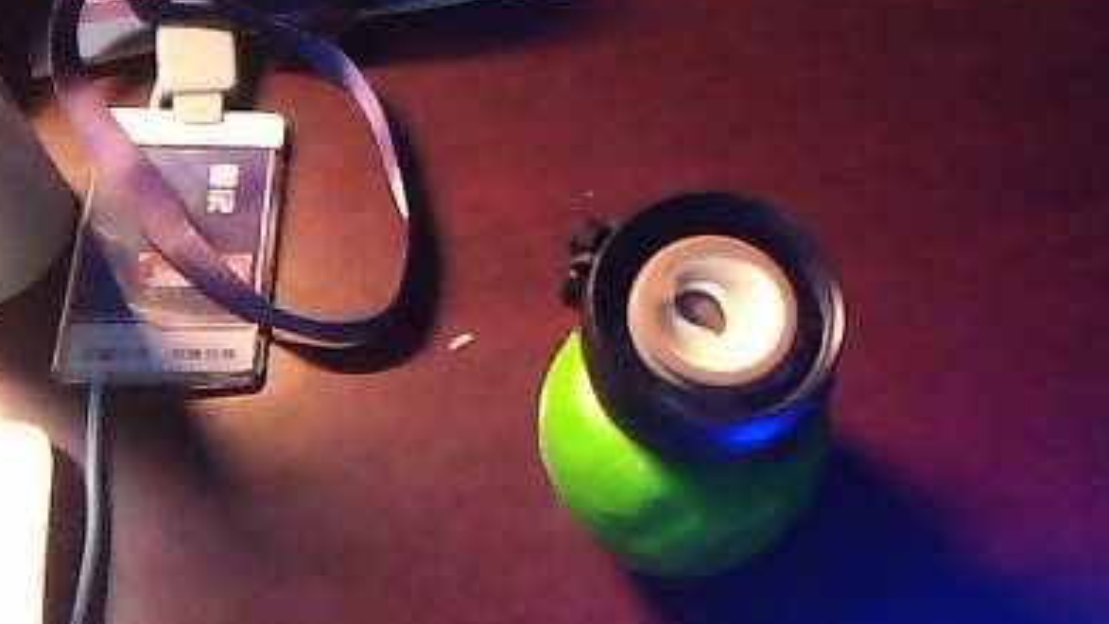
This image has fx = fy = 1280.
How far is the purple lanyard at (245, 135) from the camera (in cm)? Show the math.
Actual size ≈ 9.5 cm
Opposite edges: (149, 239), (331, 44)
Size in pixels = √((331 − 149)² + (239 − 44)²) = 267 px
Depth = focal length × actual size / size in pixels = 1280 × 9.5 / 267 = 45.5 cm
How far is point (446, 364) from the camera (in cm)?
41.7
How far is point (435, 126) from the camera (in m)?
0.46
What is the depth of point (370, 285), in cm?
43.0
